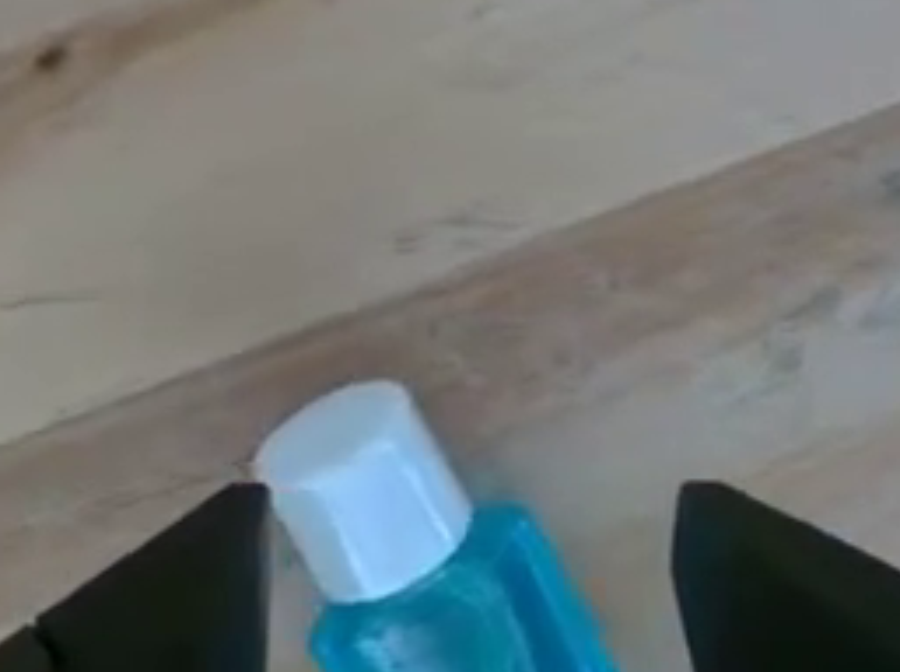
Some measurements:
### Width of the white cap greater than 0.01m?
Yes

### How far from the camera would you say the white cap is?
0.139m

